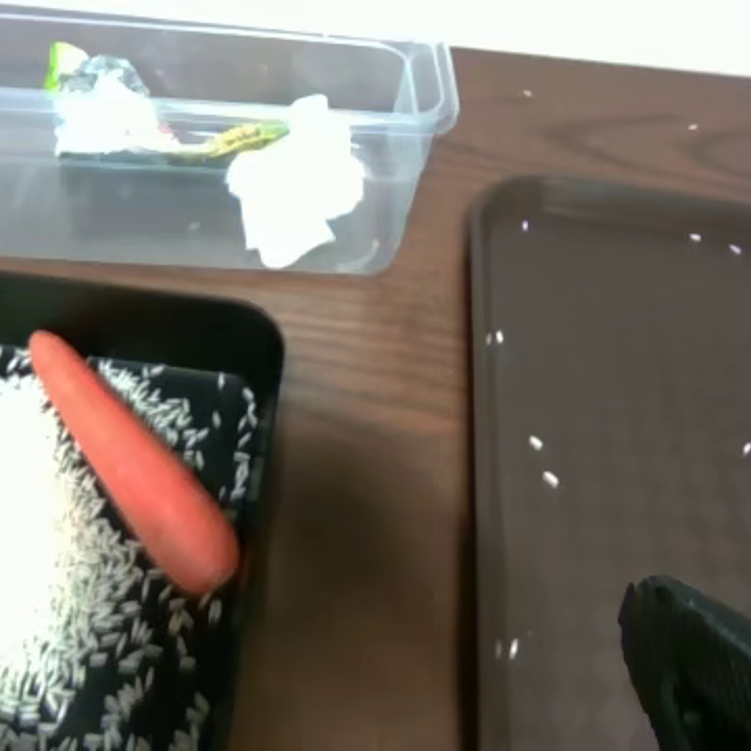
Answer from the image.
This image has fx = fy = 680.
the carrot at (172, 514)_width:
26 millimetres
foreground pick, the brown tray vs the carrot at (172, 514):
The carrot
